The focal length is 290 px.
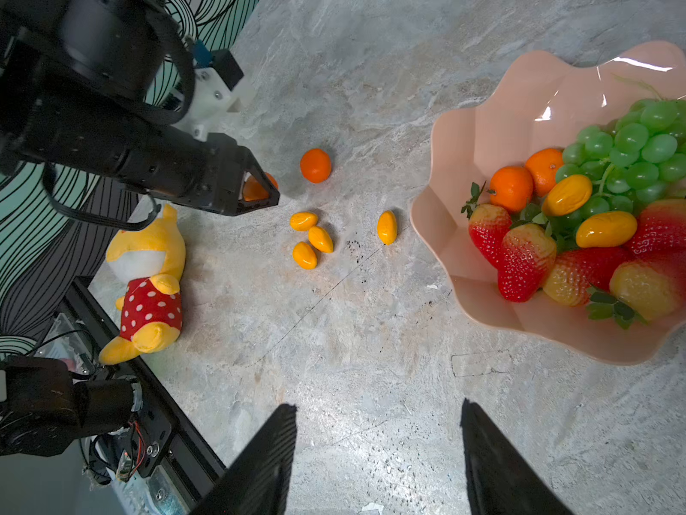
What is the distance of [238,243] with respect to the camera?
451 millimetres

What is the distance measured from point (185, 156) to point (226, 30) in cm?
54.3

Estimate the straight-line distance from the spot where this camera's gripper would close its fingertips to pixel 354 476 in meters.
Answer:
0.25

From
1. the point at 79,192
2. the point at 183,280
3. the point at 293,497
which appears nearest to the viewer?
the point at 293,497

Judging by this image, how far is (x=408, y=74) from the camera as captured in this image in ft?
1.28

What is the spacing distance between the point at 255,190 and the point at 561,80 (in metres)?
0.33

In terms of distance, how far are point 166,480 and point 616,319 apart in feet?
1.65

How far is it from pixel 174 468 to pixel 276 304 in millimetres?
227

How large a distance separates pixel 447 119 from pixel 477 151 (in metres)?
0.05

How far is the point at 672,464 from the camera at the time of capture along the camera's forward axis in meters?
0.19

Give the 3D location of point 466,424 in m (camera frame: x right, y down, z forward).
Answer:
(0.041, 0.051, 0.092)

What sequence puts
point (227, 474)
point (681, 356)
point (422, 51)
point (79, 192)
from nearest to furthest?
point (227, 474) < point (681, 356) < point (422, 51) < point (79, 192)

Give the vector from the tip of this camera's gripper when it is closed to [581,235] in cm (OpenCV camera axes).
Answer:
(17.1, -6.5, 10.7)

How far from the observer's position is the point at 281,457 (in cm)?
7.5

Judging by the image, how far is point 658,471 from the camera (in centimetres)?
18.8

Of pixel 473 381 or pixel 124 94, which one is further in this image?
pixel 473 381

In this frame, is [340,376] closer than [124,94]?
No

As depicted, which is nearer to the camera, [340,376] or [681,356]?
[681,356]

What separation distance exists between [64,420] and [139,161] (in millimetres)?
294

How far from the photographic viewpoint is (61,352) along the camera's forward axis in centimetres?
56.5

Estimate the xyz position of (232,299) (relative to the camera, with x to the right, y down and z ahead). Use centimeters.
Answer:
(-15.2, 5.5, 42.8)

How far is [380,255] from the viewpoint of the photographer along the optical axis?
0.34m

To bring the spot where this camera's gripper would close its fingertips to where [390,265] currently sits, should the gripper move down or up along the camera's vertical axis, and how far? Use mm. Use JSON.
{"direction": "up", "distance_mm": 41}

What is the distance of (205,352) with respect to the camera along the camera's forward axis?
42.2cm

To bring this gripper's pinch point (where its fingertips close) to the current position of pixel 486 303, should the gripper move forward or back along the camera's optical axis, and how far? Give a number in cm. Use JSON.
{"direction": "forward", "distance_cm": 13.1}

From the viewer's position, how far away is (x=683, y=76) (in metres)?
0.19

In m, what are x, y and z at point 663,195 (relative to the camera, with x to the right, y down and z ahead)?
(0.237, -0.043, 0.188)
